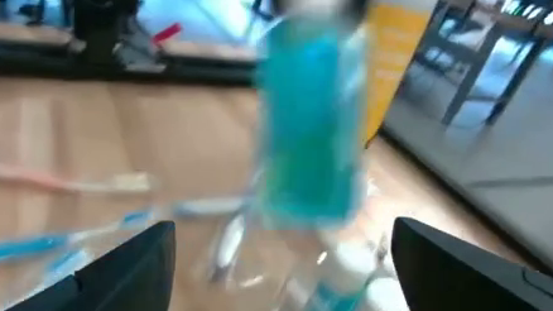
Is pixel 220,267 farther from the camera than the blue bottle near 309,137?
yes
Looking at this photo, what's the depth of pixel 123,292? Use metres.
Looks like 0.070 metres.
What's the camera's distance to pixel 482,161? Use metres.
Maybe 2.833 metres.
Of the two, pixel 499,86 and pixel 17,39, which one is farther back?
The farther one is pixel 499,86.
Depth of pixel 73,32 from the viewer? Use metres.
It's roughly 0.475 metres from the lens.
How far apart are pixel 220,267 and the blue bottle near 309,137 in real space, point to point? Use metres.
Close to 0.214 metres.
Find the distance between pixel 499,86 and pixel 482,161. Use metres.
It comes to 1.017 metres.
